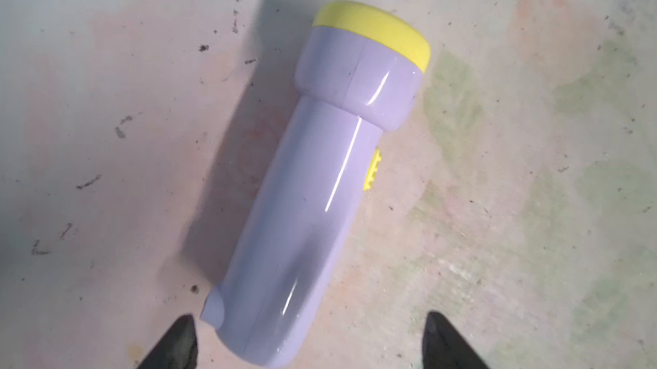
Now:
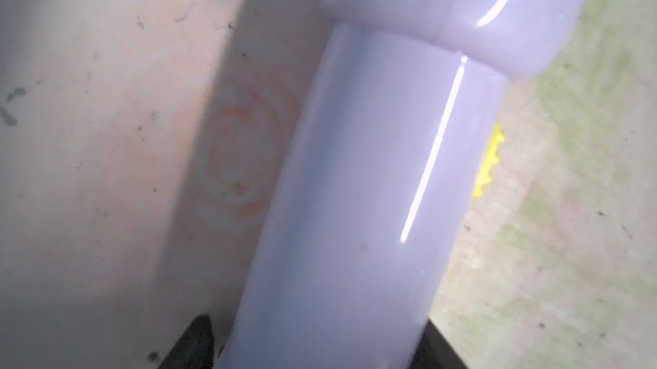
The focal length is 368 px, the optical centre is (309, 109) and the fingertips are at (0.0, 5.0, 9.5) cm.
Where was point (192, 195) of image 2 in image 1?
[225, 183]
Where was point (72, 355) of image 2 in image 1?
[143, 285]
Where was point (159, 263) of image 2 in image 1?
[201, 225]
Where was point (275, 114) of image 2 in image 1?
[276, 135]
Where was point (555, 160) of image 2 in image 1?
[442, 167]
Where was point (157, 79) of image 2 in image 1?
[209, 113]
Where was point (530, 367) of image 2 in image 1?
[434, 302]
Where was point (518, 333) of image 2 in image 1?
[425, 278]
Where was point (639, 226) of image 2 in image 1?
[495, 210]
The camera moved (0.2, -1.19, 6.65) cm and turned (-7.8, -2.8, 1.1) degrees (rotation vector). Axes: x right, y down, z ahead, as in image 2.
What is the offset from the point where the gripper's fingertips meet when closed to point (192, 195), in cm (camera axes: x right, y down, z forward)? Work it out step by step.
Same point in image 1: (225, 183)
Lens distortion: small
Corrected for the turn = (225, 183) rotated by (7.8, 2.8, -1.1) degrees = (246, 133)
Shift in y = 133 − 195 = -62 px
Pixels from centre = 133 − 109 = 24 px
Depth = (focal length × move down − pixels from centre × move ahead) ÷ shift = (368 × (-1.19) − 24 × 6.65) ÷ (-62) = (-437.92 − 159.6) ÷ (-62) = -597.52 ÷ (-62) = 9.6 cm
Right of the camera ≈ -3.1 cm
Down from the camera ≈ 2.1 cm
Offset = (right, down, depth) − fingertips = (-3.1, 2.1, 9.6) − (0.0, 5.0, 9.5) = (-3.1, -2.9, 0.1) cm
Between the fingers? no
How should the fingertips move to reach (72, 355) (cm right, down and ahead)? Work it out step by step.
Same point in image 1: (143, 285)
Lens distortion: small
Corrected for the turn = (143, 285) rotated by (7.8, 2.8, -1.1) degrees = (175, 227)
Shift in y = 227 − 355 = -128 px
Pixels from centre = 227 − 109 = 118 px
Depth = (focal length × move down − pixels from centre × move ahead) ÷ shift = (368 × (-1.19) − 118 × 6.65) ÷ (-128) = (-437.92 − 784.7) ÷ (-128) = -1222.62 ÷ (-128) = 9.6 cm
Right of the camera ≈ -6.1 cm
Down from the camera ≈ 5.9 cm
Offset = (right, down, depth) − fingertips = (-6.1, 5.9, 9.6) − (0.0, 5.0, 9.5) = (-6.1, 0.9, 0.1) cm
Between the fingers? no
